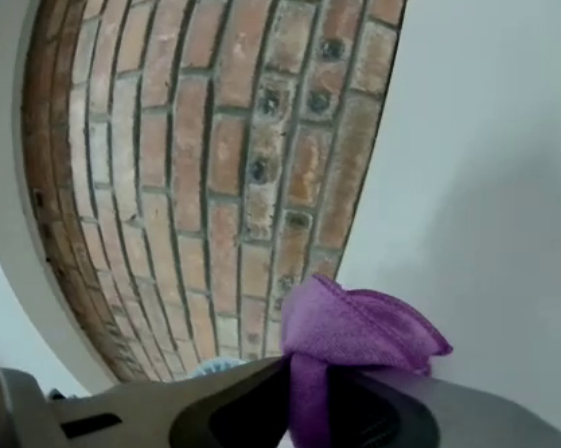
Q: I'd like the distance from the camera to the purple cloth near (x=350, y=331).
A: 7.5cm
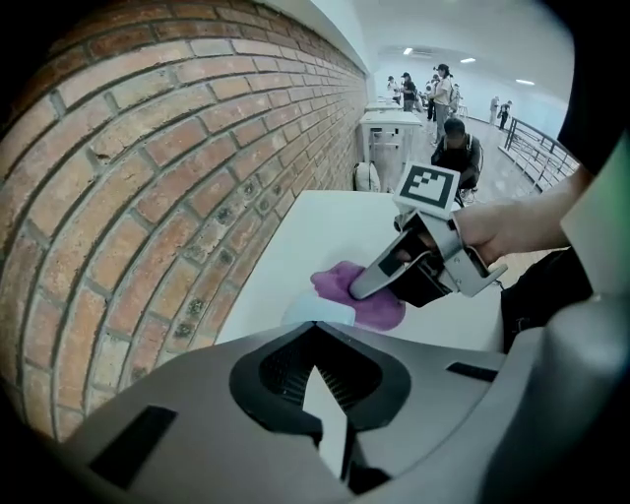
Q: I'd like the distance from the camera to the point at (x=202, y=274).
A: 25.6cm
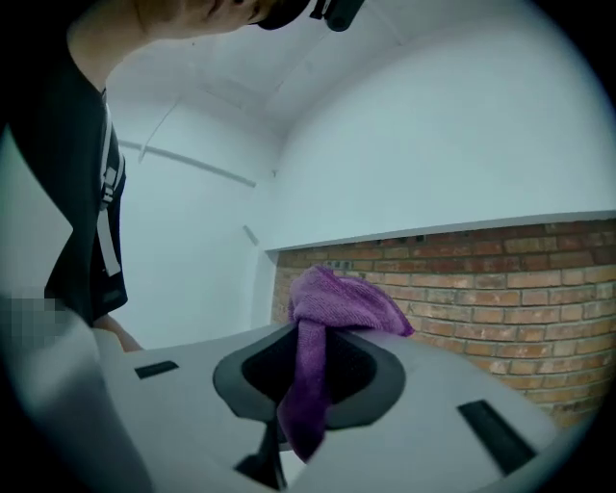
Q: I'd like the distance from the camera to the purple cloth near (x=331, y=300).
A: 9.2cm
